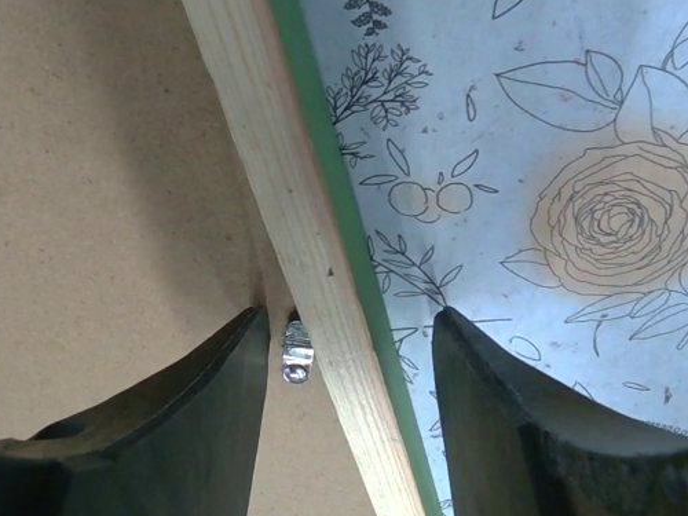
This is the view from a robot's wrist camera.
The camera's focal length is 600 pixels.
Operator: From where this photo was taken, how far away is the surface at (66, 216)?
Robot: 14.4cm
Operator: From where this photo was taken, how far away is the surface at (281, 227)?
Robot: 12.7cm
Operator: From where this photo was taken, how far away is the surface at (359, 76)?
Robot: 12.4cm
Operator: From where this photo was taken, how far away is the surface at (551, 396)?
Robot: 8.7cm
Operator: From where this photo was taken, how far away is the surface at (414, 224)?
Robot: 14.2cm
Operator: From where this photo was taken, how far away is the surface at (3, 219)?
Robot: 14.6cm
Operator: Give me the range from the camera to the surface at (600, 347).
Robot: 15.5cm
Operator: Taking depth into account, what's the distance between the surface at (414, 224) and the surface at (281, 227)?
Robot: 3.4cm
